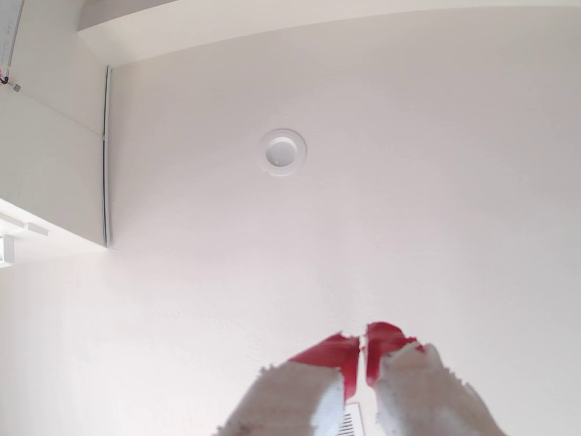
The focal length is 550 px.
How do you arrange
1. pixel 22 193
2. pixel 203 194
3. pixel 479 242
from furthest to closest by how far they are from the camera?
pixel 203 194 → pixel 479 242 → pixel 22 193

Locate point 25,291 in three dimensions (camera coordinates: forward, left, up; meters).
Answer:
(1.930, 1.075, -0.291)

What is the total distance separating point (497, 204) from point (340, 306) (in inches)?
23.48

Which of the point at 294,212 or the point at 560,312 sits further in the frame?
the point at 294,212

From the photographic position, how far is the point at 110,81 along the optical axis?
6.797 feet

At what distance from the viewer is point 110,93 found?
205.9 cm

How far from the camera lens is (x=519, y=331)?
152.7 cm

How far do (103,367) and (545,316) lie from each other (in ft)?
4.95

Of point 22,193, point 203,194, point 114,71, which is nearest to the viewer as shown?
point 22,193

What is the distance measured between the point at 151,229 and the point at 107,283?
25.9 cm

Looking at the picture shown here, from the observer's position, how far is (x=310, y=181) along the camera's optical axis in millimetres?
1781

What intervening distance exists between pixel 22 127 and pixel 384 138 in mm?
1173

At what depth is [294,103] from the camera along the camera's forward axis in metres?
1.86

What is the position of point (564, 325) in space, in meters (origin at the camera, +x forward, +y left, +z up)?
(1.497, -0.857, -0.336)

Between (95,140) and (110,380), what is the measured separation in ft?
2.92

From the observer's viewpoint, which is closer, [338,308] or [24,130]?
[24,130]

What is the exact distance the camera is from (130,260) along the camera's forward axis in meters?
1.85

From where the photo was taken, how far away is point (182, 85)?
198.5 cm

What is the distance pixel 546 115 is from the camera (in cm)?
166.3

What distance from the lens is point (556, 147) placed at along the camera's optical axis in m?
1.63

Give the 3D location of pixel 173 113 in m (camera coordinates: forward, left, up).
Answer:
(1.963, 0.439, 0.391)

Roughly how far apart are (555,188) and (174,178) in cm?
130.7
